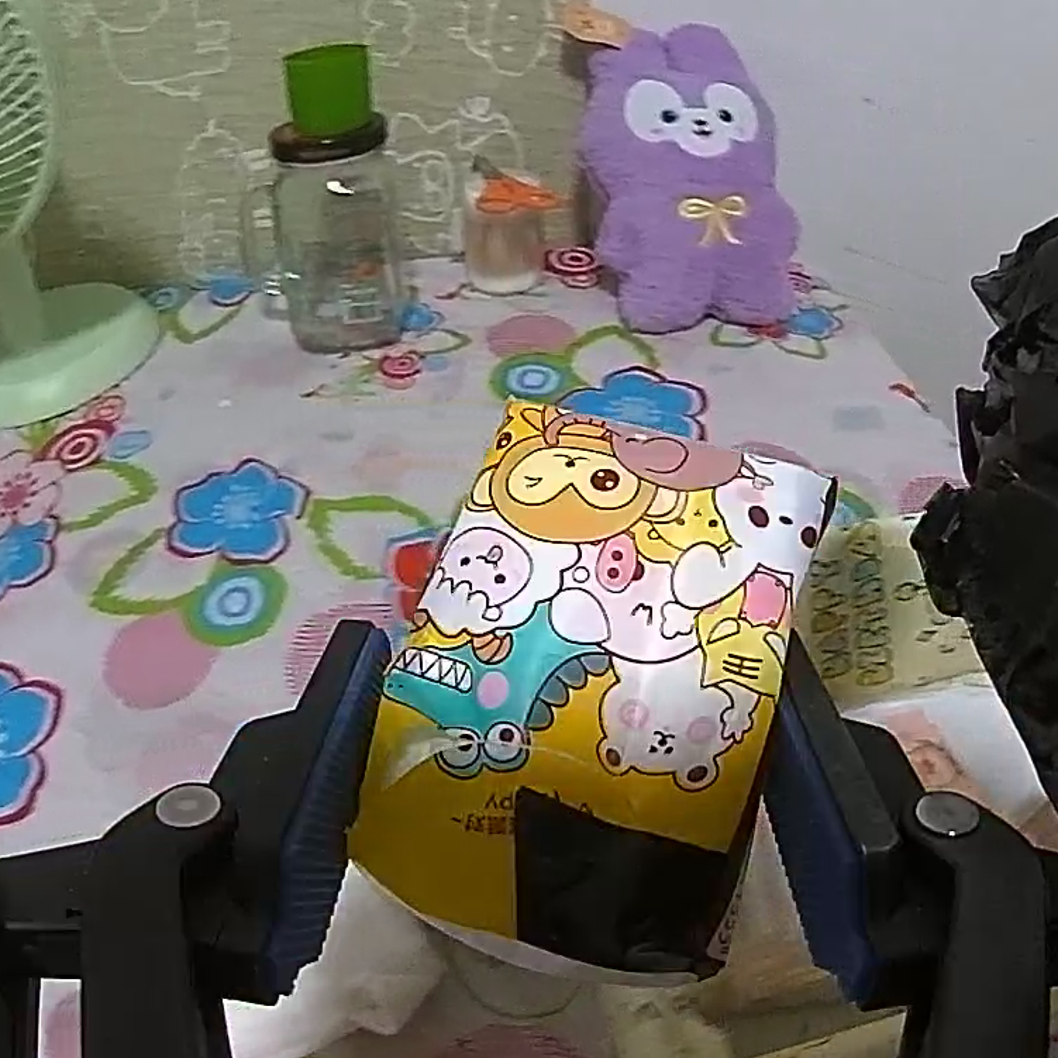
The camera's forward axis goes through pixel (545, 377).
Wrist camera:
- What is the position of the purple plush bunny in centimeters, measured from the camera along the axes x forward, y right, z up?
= (53.5, 7.7, 18.2)
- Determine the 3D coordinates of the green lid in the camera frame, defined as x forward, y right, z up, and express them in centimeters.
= (45.8, -13.3, 19.0)
